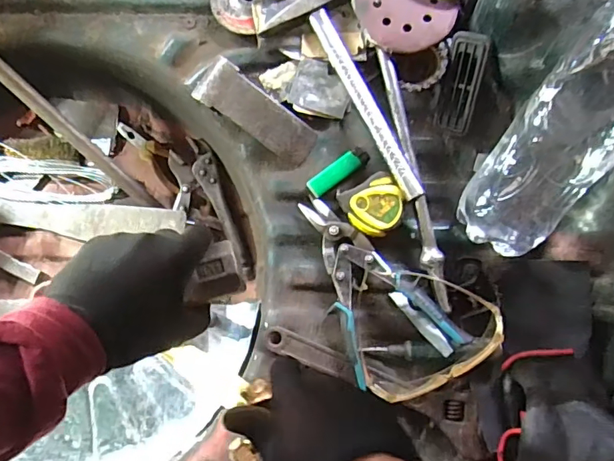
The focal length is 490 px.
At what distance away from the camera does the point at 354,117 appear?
0.608 m

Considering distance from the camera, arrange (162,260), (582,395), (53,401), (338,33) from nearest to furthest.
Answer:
(53,401)
(162,260)
(582,395)
(338,33)

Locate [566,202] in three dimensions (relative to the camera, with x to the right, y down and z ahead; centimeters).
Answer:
(26.3, -2.9, 51.1)

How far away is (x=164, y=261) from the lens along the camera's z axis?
35.6 centimetres

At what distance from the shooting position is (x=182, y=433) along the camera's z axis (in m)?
0.680

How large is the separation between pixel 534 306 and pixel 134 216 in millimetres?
544

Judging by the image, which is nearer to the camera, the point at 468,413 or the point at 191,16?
the point at 468,413

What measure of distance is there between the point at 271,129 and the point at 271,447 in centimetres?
37.6

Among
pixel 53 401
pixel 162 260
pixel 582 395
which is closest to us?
pixel 53 401

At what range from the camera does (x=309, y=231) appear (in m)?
0.595

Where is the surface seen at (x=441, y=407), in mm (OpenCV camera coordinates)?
(152, 201, 565)

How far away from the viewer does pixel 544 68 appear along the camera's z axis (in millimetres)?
521

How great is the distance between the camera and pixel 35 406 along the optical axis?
272 mm

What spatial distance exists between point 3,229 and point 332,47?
1.874ft

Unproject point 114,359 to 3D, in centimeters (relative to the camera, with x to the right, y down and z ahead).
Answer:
(-13.6, 9.1, 33.9)

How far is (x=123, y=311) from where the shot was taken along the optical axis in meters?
0.337

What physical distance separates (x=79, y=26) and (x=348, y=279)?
19.10 inches

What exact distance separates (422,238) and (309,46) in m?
0.272

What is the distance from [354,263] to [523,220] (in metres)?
0.184

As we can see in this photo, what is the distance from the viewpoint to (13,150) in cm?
73.1

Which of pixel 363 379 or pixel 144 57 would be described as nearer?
pixel 363 379

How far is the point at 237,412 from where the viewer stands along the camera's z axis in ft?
1.194

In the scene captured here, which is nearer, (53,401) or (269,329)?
(53,401)
